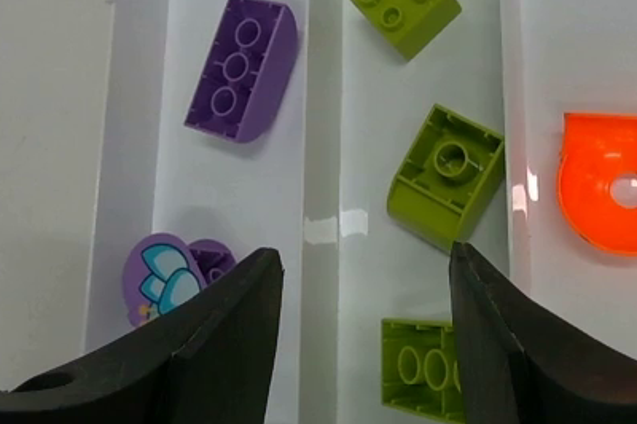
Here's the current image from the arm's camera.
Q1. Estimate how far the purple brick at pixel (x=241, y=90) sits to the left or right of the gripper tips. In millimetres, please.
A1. Roughly 58 millimetres left for the purple brick at pixel (x=241, y=90).

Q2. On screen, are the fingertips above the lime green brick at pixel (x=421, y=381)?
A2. Yep.

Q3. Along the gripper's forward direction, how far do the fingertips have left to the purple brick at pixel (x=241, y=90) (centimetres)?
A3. About 13 centimetres along the axis.

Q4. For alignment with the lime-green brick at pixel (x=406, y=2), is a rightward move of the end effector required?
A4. Yep

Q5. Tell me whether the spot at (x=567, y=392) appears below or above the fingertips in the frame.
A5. The spot at (x=567, y=392) appears below the fingertips in the frame.

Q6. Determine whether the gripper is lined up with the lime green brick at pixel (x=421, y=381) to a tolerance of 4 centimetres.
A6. Nope

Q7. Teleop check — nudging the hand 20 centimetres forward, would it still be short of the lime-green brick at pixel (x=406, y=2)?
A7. Nope

